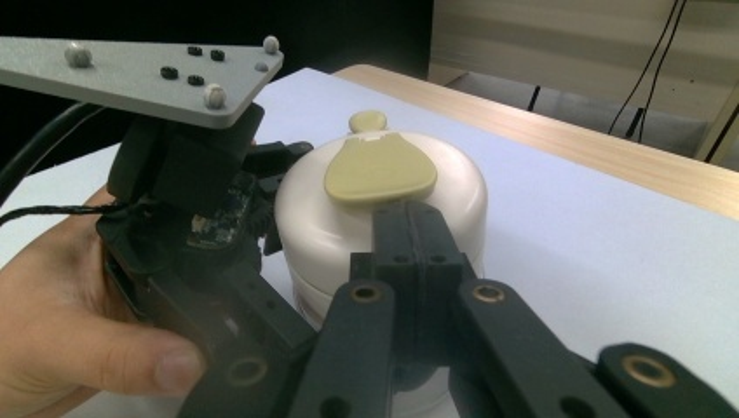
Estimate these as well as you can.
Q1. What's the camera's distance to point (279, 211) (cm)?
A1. Point (279, 211) appears at a camera distance of 13.2 centimeters.

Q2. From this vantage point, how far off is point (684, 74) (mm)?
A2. Seen from the camera, point (684, 74) lies at a depth of 1079 millimeters.

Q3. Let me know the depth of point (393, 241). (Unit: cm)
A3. Along the camera's viewing axis, point (393, 241) is 8.3 centimeters out.

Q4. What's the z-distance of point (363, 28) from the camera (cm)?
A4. Point (363, 28) is at a depth of 106.0 centimeters.

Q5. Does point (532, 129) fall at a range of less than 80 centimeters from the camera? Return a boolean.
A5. true

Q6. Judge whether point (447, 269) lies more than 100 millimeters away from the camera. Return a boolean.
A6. false

